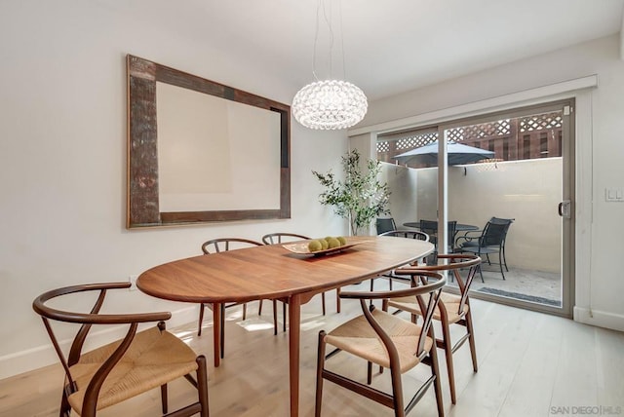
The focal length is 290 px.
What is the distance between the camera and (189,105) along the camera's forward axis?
2.57 metres

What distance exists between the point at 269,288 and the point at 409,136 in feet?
11.0

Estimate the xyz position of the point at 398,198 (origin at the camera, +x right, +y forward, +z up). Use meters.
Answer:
(1.22, 4.10, 0.14)

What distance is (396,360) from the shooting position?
3.73ft

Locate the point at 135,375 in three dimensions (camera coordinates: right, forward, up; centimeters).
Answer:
(-67, 109, -63)

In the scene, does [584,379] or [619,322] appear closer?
[584,379]

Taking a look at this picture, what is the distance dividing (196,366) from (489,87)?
11.7 ft

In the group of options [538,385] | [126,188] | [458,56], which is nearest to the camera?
[538,385]

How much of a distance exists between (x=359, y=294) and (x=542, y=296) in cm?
280

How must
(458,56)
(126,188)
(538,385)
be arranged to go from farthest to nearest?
(458,56)
(126,188)
(538,385)

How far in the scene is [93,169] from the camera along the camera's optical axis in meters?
2.10

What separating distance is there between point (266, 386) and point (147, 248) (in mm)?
1462

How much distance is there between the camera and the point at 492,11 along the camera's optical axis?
2.20m

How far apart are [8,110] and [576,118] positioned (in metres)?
4.32

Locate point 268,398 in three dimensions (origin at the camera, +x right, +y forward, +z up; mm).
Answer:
(-240, 1608, -1050)

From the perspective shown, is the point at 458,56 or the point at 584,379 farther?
the point at 458,56

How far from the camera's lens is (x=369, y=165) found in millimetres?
4059

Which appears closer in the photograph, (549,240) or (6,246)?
(6,246)

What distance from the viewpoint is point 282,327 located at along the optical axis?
2.48m

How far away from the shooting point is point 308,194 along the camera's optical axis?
3746mm

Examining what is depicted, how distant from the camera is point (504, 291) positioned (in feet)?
10.2

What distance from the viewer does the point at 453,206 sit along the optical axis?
11.5 ft

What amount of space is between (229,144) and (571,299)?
3520mm
